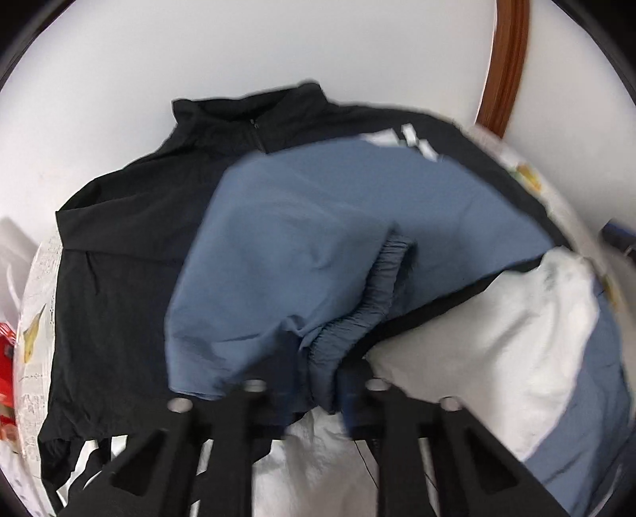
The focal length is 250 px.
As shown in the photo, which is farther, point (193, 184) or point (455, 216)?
point (193, 184)

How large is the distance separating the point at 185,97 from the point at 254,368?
33.6 centimetres

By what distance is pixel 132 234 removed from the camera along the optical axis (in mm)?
185

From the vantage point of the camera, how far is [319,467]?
9.2 cm

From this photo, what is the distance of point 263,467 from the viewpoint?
0.290 feet

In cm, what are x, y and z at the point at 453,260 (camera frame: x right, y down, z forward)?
(9.2, -1.0, 14.4)

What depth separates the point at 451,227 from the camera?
0.15m

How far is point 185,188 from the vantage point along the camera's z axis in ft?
0.72

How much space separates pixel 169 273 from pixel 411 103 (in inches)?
18.27

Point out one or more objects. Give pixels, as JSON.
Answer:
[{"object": "blue elastic-cuffed sleeve", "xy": [357, 302]}]

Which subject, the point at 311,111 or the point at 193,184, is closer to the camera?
the point at 193,184

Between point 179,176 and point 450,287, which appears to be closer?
point 450,287

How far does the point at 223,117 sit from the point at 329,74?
0.545 ft

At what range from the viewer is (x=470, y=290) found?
0.15 metres

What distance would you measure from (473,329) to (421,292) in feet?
0.17

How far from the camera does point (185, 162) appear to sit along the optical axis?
0.24m

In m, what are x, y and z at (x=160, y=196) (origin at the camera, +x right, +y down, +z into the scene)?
(-0.163, -0.083, 0.212)

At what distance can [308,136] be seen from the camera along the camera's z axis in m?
0.26
